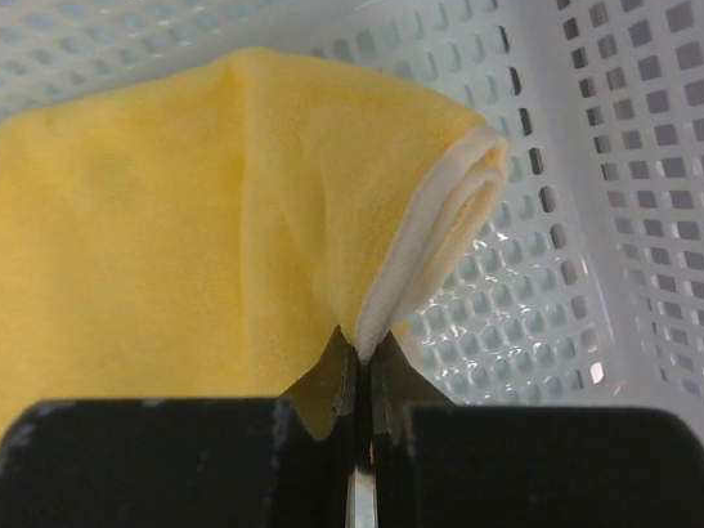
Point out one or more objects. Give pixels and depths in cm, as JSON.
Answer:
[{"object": "towel", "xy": [182, 265], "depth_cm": 20.9}]

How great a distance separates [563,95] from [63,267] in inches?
8.58

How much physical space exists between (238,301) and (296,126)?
76mm

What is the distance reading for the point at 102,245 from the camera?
0.693ft

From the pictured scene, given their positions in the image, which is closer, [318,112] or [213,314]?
[318,112]

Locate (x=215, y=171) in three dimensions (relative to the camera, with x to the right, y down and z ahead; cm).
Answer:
(-5.5, -3.7, 20.2)

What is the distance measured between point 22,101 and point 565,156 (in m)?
0.220

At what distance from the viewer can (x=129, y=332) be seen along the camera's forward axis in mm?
218

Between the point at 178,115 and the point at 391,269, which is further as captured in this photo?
the point at 178,115

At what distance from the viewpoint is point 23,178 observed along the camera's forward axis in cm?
20.5

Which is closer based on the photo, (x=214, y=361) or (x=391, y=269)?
(x=391, y=269)

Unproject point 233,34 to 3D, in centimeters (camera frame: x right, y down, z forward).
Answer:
(-4.7, -9.2, 19.9)

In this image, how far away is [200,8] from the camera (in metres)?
0.189

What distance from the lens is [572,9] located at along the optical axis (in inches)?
6.74

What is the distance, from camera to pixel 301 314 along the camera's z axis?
6.98 inches

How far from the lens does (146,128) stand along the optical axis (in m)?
0.196

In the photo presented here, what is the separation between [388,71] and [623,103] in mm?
88

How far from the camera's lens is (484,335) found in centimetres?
22.5
